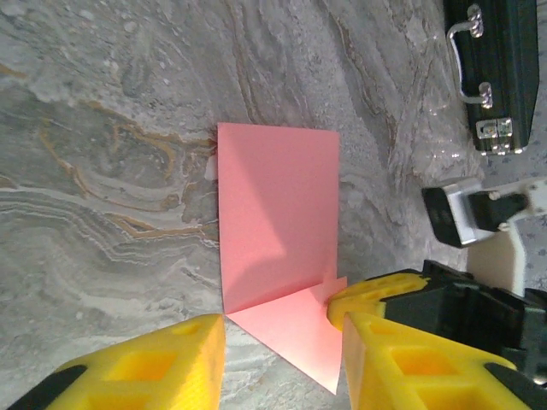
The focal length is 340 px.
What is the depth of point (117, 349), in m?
0.07
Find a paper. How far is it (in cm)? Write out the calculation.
Pixel: (278, 171)
Endpoints: (277, 127), (281, 354)
Size in the image = sqrt((281 - 277)^2 + (354 - 127)^2) = 227 px
Actual size: about 14.1 cm
Distance from the camera = focal length * actual size / size in the image = 340 * 14.1 / 227 = 21.1 cm
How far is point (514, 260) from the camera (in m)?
0.19
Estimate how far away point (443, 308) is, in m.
0.20
